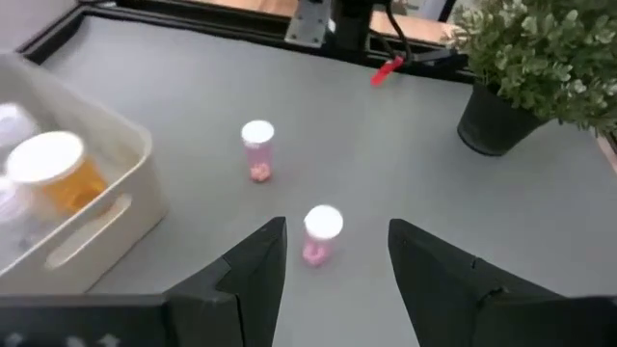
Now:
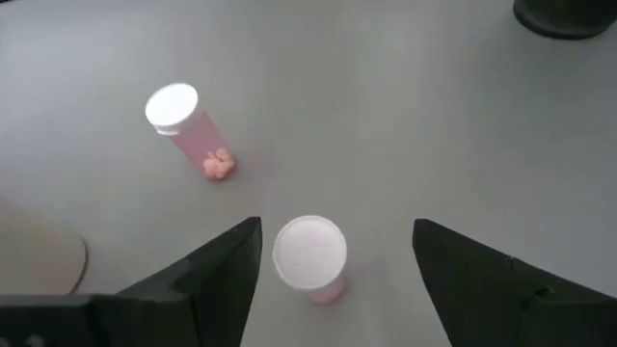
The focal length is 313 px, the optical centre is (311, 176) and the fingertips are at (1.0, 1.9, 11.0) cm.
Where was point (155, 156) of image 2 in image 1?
[222, 158]
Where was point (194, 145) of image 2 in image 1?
[255, 157]
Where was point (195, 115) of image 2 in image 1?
[268, 141]
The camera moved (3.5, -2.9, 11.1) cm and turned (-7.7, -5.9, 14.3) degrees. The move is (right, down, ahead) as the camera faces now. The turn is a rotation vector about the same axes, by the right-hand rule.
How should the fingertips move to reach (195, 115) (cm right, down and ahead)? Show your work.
Same point in image 1: (268, 141)
Lens distortion: small
Without the rotation = (268, 141) rotated by (7.7, 5.9, -14.3) degrees = (287, 106)
Shift in x = 287 - 195 = 92 px
Pixels from centre = 287 - 311 = -24 px
Depth = (focal length * move right - pixels from centre * move ahead) / shift = (313 * 3.5 - (-24) * 11.1) / 92 = (1095.5 - (-266.4)) / 92 = 1361.9 / 92 = 14.8 cm
Right of the camera = (x - centre x) * depth / focal length = (195 - 311) * 14.8 / 313 = -5.5 cm
Down from the camera = (y - centre y) * depth / focal length = (115 - 176) * 14.8 / 313 = -2.9 cm
Offset = (right, down, depth) - fingertips = (-5.5, -2.9, 14.8) - (1.0, 1.9, 11.0) = (-6.5, -4.8, 3.8) cm
Would the fingertips close on that exact spot? no
